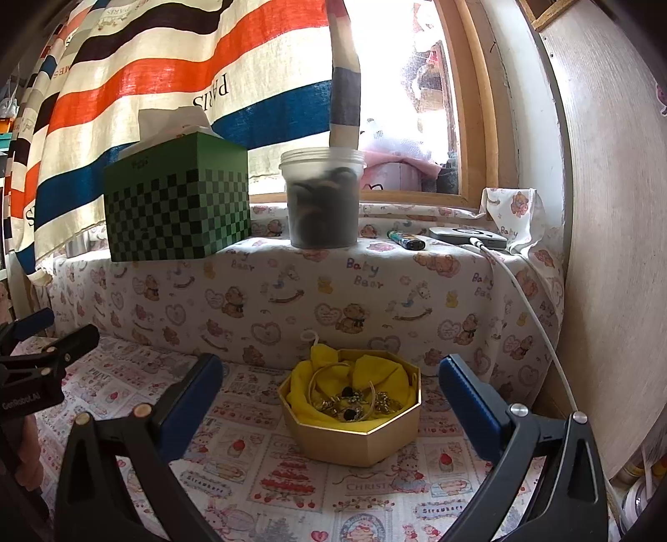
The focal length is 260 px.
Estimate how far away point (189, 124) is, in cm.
24.2
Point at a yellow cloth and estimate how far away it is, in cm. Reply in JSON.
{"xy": [387, 375], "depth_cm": 22.4}
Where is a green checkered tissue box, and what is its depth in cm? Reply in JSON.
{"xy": [174, 198], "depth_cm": 21.7}
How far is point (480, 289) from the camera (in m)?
0.24
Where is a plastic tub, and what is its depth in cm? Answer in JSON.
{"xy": [323, 177], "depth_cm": 23.9}
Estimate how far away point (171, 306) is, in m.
0.28
